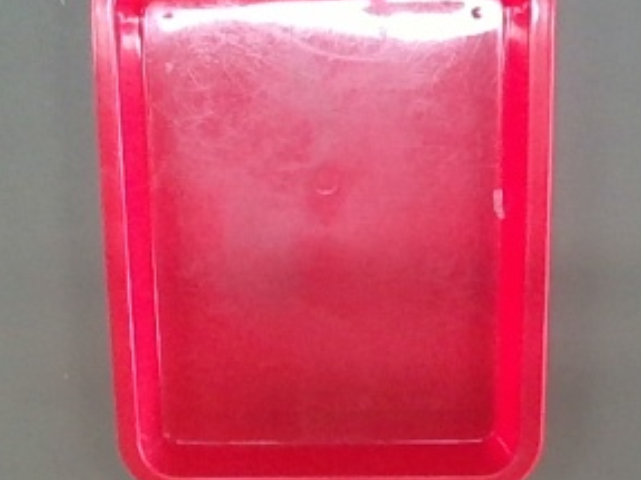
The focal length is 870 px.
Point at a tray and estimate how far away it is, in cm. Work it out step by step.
Position in the image: (327, 112)
Opposite edges: (103, 217), (548, 217)
Size in the image = 548 − 103 = 445 px
Physical size ≈ 26.6 cm
Distance from the camera = focal length × physical size / size in the image = 870 × 26.6 / 445 = 52.0 cm
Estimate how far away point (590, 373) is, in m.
0.553
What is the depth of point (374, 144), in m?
0.530
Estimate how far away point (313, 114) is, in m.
0.529
